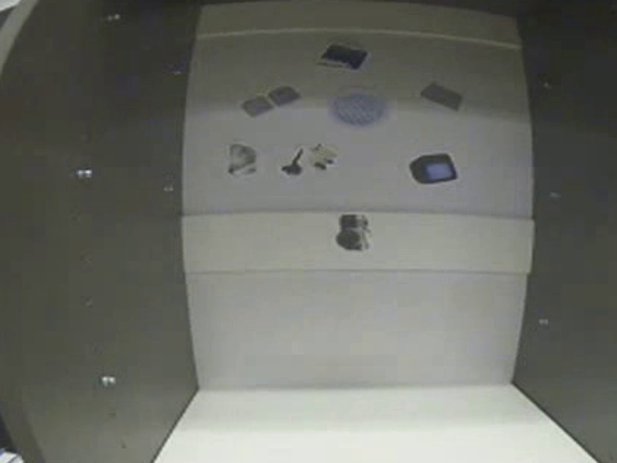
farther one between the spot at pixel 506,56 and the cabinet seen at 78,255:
The spot at pixel 506,56
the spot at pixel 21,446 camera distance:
8 in
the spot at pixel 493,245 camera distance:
19 in
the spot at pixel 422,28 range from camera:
20 in
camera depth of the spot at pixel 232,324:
19 in
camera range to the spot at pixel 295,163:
19 in
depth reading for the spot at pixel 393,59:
20 in
